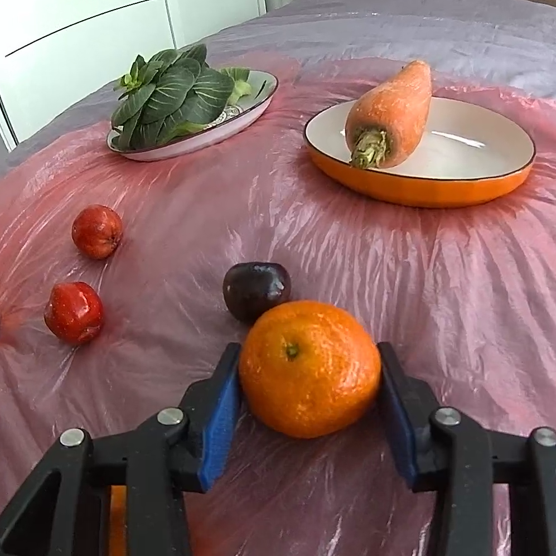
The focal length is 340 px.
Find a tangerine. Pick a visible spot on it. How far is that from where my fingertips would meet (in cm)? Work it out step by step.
Where the fingertips would meet: at (310, 356), depth ~ 12.9 cm
Tangerine: at (310, 364), depth ~ 9.3 cm
Forward = object depth - fingertip depth = 9.3 - 12.9 = -3.6 cm
Right of the fingertips ~ 0.0 cm
Down from the fingertips ~ -0.8 cm
Total distance = sqrt(forward**2 + right**2 + down**2) = sqrt((-3.6)**2 + 0.0**2 + (-0.8)**2) = 3.7 cm
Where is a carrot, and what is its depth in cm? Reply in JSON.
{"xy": [385, 125], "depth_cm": 18.7}
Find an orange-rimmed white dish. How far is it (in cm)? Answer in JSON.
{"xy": [474, 155], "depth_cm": 21.2}
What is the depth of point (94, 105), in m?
0.438
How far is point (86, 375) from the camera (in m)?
0.129
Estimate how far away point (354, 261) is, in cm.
15.8
